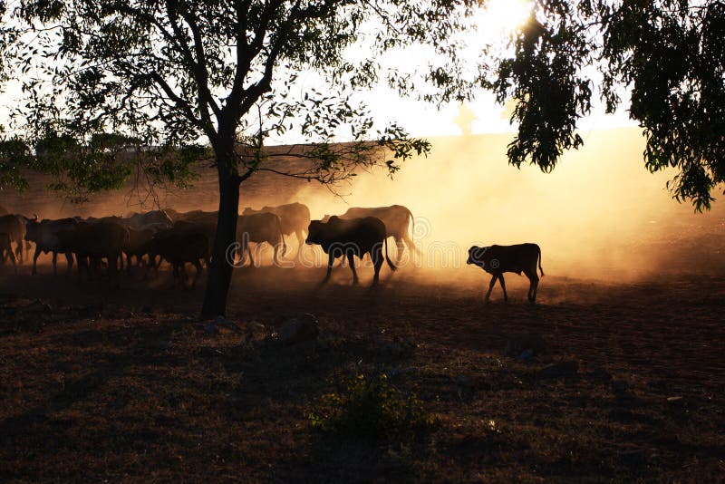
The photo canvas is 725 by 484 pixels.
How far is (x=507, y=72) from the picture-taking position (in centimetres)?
1087

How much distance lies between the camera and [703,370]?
10.5m

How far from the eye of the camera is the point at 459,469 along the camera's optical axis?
6.39 metres

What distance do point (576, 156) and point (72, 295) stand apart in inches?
2490

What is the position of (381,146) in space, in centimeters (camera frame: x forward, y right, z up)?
(1354, 35, 182)

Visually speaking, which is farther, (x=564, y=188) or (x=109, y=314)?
(x=564, y=188)

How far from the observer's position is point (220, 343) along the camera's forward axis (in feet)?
37.4

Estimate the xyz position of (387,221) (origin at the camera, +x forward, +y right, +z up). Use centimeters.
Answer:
(2656, 93, 76)

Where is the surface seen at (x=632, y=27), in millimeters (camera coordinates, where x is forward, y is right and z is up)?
(9781, 3700, 2942)

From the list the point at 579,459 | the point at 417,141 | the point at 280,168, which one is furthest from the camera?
the point at 280,168

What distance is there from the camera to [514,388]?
30.0 ft

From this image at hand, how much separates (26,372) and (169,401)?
8.55 feet

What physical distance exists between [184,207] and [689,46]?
4523cm

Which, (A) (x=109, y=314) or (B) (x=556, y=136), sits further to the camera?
(A) (x=109, y=314)

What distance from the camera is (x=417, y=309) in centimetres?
1664

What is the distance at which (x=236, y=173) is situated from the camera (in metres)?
13.2

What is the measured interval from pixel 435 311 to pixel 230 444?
9802 mm

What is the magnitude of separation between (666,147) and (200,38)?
28.2ft

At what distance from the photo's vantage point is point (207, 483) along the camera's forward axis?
6133 mm

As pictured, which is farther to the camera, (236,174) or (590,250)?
(590,250)

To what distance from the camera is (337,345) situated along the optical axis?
11.1m

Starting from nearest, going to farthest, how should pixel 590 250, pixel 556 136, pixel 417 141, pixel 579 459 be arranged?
pixel 579 459, pixel 556 136, pixel 417 141, pixel 590 250

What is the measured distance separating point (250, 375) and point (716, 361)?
23.4 ft
